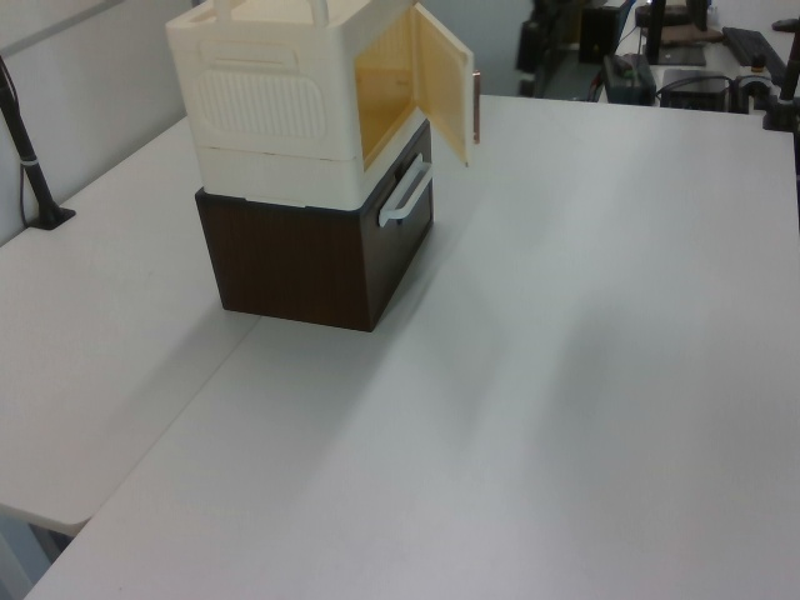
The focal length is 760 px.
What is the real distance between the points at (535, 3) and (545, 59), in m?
0.130
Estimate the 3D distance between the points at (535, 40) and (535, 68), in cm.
3.7
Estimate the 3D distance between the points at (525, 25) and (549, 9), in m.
0.038
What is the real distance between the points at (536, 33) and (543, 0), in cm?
4.1
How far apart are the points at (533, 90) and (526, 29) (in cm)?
9.5
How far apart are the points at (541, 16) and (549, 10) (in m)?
0.012
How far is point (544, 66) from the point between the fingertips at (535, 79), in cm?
3.7
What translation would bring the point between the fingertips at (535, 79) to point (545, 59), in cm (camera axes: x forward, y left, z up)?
1.5, -1.6, 3.2
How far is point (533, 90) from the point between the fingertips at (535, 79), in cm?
4.5
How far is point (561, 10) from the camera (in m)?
0.960
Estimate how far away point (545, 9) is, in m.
0.920
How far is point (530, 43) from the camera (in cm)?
92.4
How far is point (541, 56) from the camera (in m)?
0.956
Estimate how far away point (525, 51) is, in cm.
93.2
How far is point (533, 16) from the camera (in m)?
0.930
